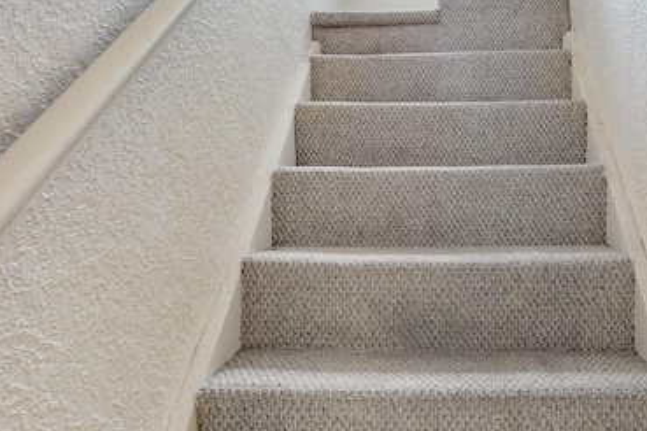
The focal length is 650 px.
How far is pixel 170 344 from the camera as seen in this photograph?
106 centimetres

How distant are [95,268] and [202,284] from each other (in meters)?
0.36

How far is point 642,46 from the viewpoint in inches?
46.9

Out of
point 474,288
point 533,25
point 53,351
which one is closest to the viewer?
point 53,351

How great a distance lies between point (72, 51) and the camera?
30.2 inches

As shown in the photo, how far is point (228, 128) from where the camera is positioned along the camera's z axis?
4.28 feet

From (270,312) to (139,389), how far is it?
403 millimetres

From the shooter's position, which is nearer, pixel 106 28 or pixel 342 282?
pixel 106 28

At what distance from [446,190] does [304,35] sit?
2.61ft

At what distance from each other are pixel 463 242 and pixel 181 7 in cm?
84

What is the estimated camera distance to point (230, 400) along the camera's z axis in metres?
1.10

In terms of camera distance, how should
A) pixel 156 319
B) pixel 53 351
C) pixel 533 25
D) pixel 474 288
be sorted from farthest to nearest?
pixel 533 25
pixel 474 288
pixel 156 319
pixel 53 351

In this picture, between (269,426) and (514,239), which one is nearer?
(269,426)

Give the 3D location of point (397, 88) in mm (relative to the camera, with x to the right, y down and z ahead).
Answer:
(224, -383, 1933)

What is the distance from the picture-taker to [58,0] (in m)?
0.74

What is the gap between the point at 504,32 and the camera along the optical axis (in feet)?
6.83

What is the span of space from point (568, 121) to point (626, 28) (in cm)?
36

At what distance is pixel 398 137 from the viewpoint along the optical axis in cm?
172

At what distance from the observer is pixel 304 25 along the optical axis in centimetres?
201

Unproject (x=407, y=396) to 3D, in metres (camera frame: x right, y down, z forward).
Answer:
(0.14, 0.30, 1.07)

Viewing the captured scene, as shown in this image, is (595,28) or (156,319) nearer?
(156,319)

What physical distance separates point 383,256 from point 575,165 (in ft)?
1.80

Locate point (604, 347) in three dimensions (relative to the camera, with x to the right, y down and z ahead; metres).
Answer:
(0.54, 0.26, 1.21)
